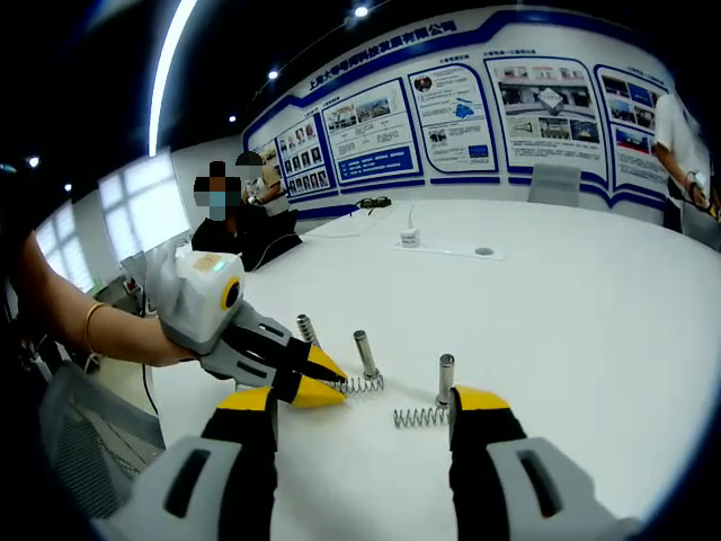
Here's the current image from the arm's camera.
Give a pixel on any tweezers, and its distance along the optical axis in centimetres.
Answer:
No tweezers in view, so I can't say.
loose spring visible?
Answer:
yes
